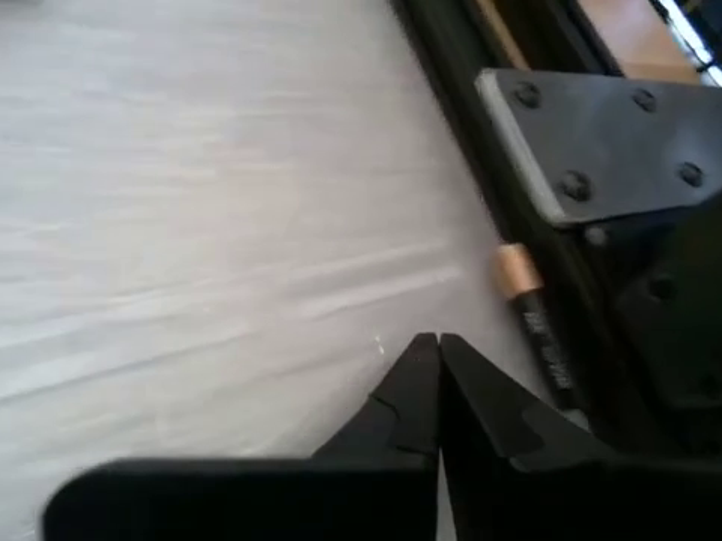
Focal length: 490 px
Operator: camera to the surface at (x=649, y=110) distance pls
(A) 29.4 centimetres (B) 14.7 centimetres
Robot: (B)
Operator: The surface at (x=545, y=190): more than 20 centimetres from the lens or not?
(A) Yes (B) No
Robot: (B)
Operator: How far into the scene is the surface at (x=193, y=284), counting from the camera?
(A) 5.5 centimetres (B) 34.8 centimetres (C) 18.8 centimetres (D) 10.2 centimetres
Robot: (D)
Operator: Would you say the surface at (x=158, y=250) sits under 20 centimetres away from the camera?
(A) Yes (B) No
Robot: (A)
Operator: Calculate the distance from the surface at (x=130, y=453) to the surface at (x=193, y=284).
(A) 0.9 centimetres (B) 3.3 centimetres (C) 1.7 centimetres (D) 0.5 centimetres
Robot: (B)
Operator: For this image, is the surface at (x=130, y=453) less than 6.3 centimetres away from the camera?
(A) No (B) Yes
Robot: (A)
